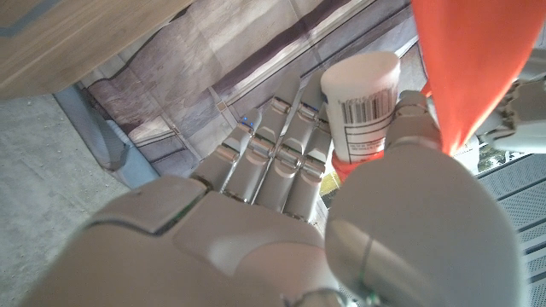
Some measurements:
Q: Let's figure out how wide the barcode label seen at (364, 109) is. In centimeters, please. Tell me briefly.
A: Maybe 1.1 centimeters.
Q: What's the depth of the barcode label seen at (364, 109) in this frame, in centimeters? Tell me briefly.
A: 9.1 centimeters from the camera.
